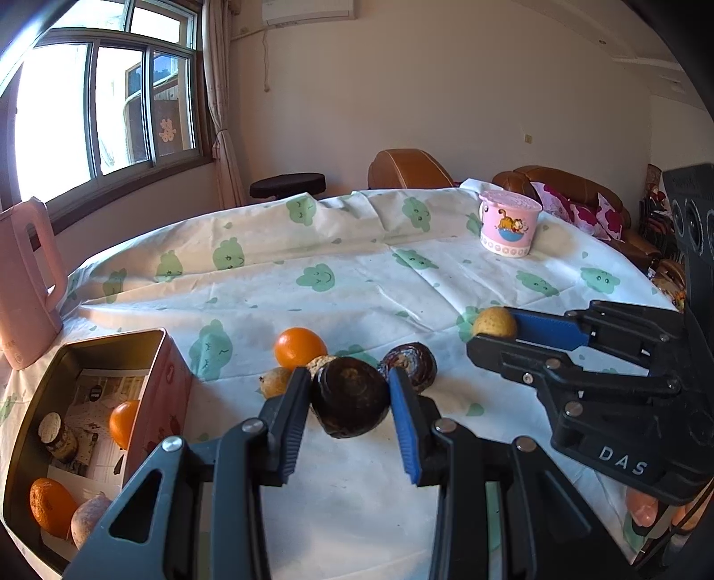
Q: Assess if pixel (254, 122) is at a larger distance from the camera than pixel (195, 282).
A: Yes
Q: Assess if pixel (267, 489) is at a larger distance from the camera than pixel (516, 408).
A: No
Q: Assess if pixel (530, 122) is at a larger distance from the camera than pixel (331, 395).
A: Yes
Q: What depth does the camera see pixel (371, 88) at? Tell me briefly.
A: That's 177.0 cm.
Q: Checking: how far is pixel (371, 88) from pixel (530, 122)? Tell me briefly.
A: 158.8 cm or so.
